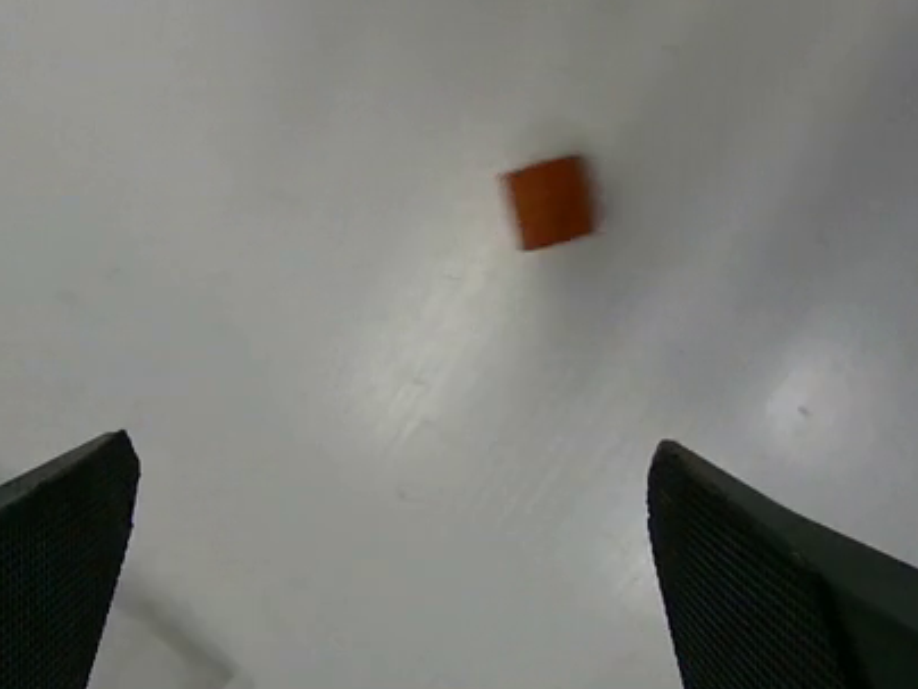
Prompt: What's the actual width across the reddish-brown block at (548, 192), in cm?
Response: Roughly 3.0 cm.

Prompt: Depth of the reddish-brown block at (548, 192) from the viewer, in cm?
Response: Roughly 32.7 cm from the viewpoint.

